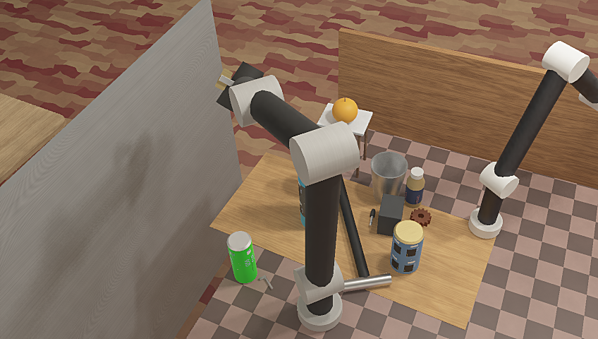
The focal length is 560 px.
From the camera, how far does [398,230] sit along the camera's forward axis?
120.1cm

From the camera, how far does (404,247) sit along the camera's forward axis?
46.92 inches

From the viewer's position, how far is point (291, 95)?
2.801 meters

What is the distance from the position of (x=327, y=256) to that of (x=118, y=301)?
0.798 metres

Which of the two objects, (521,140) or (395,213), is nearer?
(521,140)

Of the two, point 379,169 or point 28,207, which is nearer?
point 28,207

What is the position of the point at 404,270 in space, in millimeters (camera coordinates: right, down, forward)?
(236, 225, 1250)

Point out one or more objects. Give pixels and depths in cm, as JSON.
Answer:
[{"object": "cup", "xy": [388, 169], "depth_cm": 141.1}, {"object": "box", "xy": [390, 214], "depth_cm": 129.7}, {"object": "can", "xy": [242, 256], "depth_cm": 119.1}]

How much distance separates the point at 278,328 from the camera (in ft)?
3.905

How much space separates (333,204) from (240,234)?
38.1cm

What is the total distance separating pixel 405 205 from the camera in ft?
4.608

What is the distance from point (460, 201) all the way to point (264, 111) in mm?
700

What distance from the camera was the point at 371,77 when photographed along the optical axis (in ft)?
5.411

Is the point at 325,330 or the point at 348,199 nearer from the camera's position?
the point at 325,330

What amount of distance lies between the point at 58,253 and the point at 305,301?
1.904 ft

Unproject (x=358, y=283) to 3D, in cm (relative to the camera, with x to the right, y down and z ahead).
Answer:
(13.1, 25.1, 122.8)

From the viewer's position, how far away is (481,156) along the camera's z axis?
167.8 centimetres

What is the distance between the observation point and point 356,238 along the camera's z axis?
131.1cm
